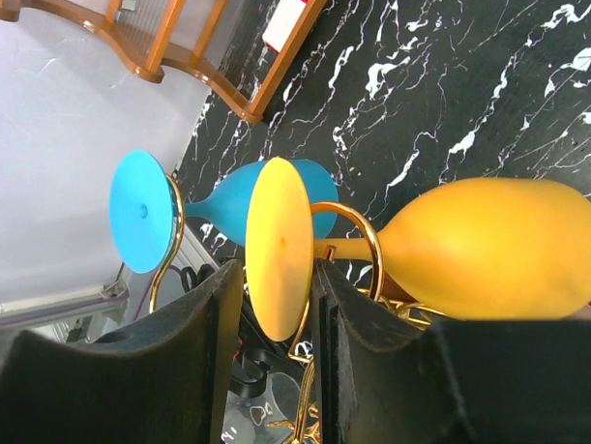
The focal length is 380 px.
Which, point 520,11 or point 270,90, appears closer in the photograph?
point 520,11

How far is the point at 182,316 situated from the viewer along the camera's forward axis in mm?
87

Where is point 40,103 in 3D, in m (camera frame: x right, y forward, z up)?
(-0.346, 0.512, 0.160)

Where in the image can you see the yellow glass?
[489, 249]

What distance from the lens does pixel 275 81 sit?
49.2cm

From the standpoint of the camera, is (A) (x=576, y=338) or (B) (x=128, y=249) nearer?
(A) (x=576, y=338)

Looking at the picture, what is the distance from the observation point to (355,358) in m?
0.070

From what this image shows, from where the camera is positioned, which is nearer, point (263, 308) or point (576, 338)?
point (576, 338)

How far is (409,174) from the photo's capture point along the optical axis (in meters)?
0.407

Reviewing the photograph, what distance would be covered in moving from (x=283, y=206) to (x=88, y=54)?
0.493 m

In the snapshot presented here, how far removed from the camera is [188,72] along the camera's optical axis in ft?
1.732

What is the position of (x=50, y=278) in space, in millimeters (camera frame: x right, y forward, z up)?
(-475, 732, -109)

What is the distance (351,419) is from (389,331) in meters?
0.019

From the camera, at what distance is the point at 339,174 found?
1.511 ft

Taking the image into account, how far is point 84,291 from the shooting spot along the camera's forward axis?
31.61 inches

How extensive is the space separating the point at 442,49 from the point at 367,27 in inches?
3.77

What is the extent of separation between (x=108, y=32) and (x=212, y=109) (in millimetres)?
184

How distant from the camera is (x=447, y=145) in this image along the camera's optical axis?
0.380 m
